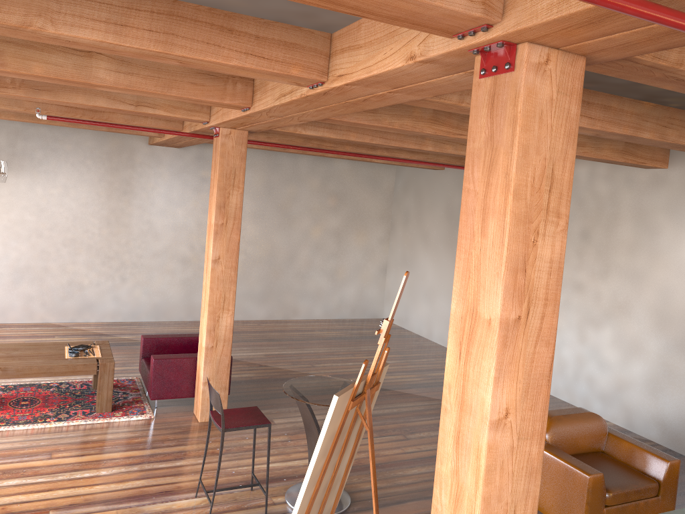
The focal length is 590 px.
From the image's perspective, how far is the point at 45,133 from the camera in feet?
31.2

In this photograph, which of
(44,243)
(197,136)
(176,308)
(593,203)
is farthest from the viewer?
(176,308)

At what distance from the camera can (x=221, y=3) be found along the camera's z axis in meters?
2.95

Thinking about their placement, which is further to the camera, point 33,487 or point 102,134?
point 102,134

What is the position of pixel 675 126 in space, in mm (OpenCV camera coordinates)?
(2592, -805, 4616)

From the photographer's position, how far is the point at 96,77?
4.16 meters

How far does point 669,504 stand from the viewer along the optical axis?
16.0 feet

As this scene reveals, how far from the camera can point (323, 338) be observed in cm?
1028

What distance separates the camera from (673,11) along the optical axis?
1558mm

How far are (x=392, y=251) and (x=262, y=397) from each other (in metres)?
5.75

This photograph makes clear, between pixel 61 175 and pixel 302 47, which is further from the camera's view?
pixel 61 175

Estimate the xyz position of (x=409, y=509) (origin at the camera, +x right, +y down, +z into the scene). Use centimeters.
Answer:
(54, 228, 482)

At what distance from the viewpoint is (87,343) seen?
268 inches

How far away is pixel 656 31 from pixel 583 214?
21.1 feet

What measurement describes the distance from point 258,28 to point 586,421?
4.36 metres

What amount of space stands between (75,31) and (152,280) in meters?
8.13

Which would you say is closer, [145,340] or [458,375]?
[458,375]

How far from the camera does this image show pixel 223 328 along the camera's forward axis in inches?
245

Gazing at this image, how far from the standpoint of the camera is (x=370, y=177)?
12087mm

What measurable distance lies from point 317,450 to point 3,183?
8.53 metres

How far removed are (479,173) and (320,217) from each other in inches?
373

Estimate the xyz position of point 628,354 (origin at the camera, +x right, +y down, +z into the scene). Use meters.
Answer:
(3.45, 1.50, 7.14)

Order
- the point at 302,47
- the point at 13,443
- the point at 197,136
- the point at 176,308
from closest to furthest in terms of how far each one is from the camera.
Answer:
the point at 302,47 < the point at 13,443 < the point at 197,136 < the point at 176,308
